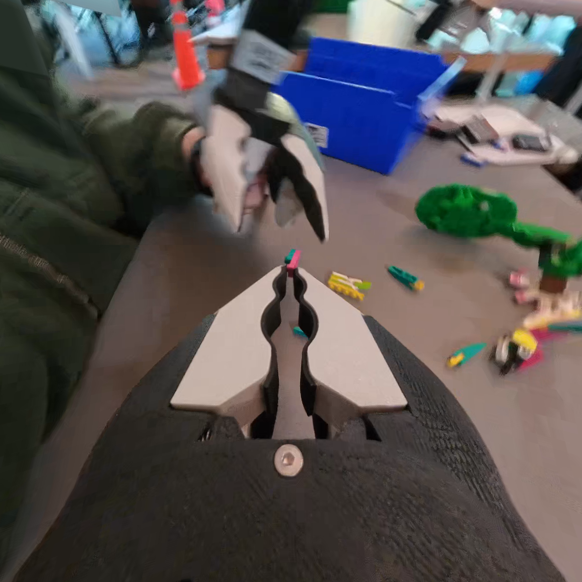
Q: Tell me the distance from the viewpoint to pixel (11, 278). Report lengths in cm. Round it. Return JSON.
A: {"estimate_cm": 14}
Q: Which of pixel (352, 221) and pixel (145, 14) is at the greater distance from the camera? Return JSON.
A: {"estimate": "pixel (145, 14)"}
Q: Find the distance between pixel (211, 542) and the camera. Report lengths in cm. Round it. Return JSON.
A: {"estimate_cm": 4}
Q: what depth is pixel (165, 508) at
Report lengths in cm. Round it. Return JSON.
A: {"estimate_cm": 4}
Q: Estimate how far pixel (211, 542) lies from pixel (33, 246) in the physical scene. Report lengths in cm. Round it. Return JSON.
A: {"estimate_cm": 21}
Q: I'd like the distance from the camera to pixel (33, 246). Report lengths in cm. Round it. Return JSON.
A: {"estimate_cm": 16}
Q: Estimate, in the real 3D scene, the distance from pixel (352, 221) to pixel (11, 278). Report lengths in cm. Round it. Return JSON.
A: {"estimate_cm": 31}
Q: Compute the depth of pixel (85, 194) in camera coordinates. Report lengths in cm. Round it. Return JSON.
A: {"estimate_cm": 21}
